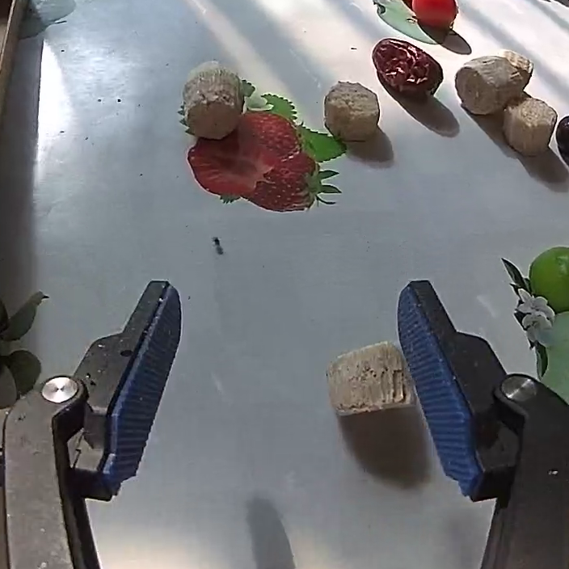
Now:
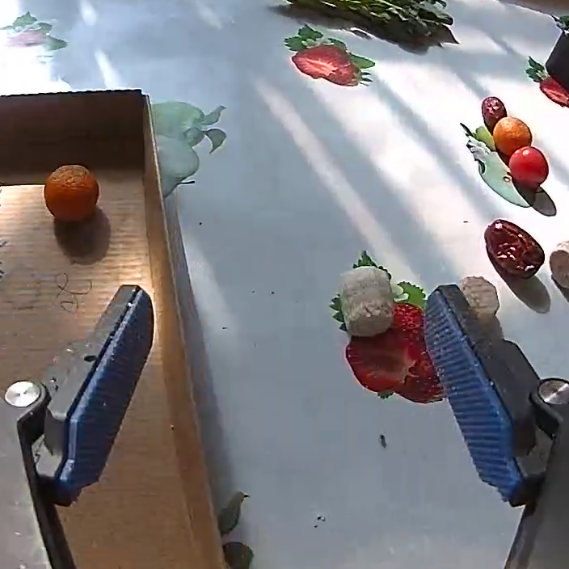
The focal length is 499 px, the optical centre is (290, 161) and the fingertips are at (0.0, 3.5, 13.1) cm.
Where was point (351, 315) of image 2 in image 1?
[189, 107]
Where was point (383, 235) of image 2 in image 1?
[253, 55]
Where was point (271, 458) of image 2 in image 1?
[84, 259]
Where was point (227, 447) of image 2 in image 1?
[35, 246]
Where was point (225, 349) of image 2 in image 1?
[57, 151]
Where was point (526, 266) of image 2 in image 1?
[417, 78]
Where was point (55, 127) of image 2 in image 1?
out of view
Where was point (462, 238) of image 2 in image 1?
[347, 62]
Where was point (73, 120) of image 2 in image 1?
out of view
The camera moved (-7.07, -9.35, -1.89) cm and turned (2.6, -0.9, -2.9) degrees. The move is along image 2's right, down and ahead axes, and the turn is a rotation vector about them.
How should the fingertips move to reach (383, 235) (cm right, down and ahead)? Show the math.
Same point in image 1: (253, 55)
Lens distortion: small
With the camera's turn undone = (253, 55) rotated by (-2.6, 0.9, 2.9) degrees = (266, 77)
Parallax in y = 77 - 235 = -158 px
Pixels from centre = 77 - 161 = -84 px
Depth = (focal length * move down - pixels from centre * move ahead) / parallax = (499 * (-9.35) - (-84) * (-1.89)) / (-158) = (-4665.65 - 158.76) / (-158) = -4824.41 / (-158) = 30.5 cm
Right of the camera ≈ 5.8 cm
Down from the camera ≈ 4.7 cm
From the fingertips = (right, down, depth) - fingertips = (5.8, 4.7, 30.5) - (0.0, 3.5, 13.1) = (5.8, 1.2, 17.4) cm
Is that point where the fingertips would close? no
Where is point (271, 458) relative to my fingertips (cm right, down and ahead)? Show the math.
Same point in image 1: (84, 259)
Lens distortion: too large to triangulate
Depth by eye ≈ 19.6 cm
Right of the camera ≈ -0.8 cm
Down from the camera ≈ 13.4 cm
From the fingertips = (right, down, depth) - fingertips = (-0.8, 13.4, 19.6) - (0.0, 3.5, 13.1) = (-0.8, 9.9, 6.5) cm
Is that point where the fingertips would close? no
